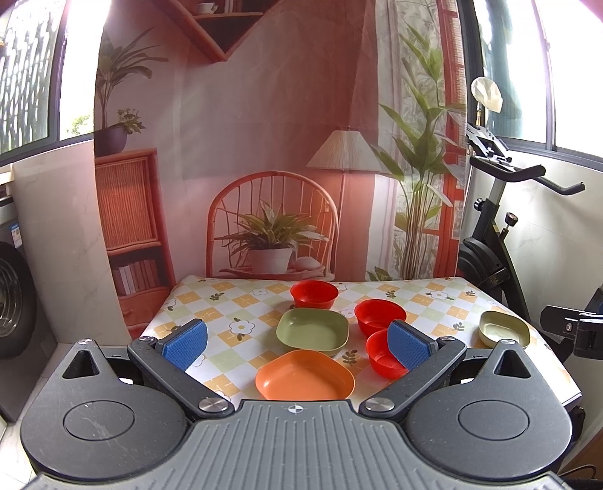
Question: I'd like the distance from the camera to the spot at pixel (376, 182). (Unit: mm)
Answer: 819 mm

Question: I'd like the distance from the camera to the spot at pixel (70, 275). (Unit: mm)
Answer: 1046 mm

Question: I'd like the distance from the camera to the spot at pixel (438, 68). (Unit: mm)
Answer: 686 mm

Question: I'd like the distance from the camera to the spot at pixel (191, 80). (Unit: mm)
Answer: 633 mm

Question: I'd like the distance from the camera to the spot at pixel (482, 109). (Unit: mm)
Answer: 1052 mm

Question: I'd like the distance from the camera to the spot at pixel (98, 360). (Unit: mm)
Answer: 73 mm

